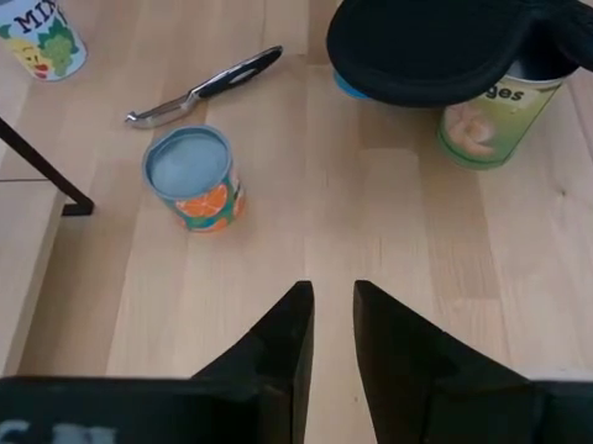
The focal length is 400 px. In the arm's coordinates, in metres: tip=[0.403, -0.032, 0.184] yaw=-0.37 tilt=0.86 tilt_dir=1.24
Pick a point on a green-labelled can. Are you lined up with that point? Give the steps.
Green-labelled can: pixel (486, 123)
Spot straight below the gripper: (324, 387)
Error right in the picture ≈ 0.123 m
Error up in the picture ≈ 0.168 m
Picture right, in the arm's axes = (cos(yaw), sin(yaw)) = (cos(-0.37), sin(-0.37)) = (0.932, -0.362)
Picture up, in the arm's axes = (-sin(yaw), cos(yaw)) = (0.362, 0.932)
Move = error right × picture right + error up × picture up = 0.123 × (0.932, -0.362) + 0.168 × (0.362, 0.932) = (0.175, 0.112) m
Target = tip + move = (0.403, -0.032) + (0.175, 0.112) = (0.578, 0.080) m
Length of the move = √(0.175² + 0.112²) = 0.208 m
Lined up (within 0.02 m)? 0.208 ≥ 0.02, so no
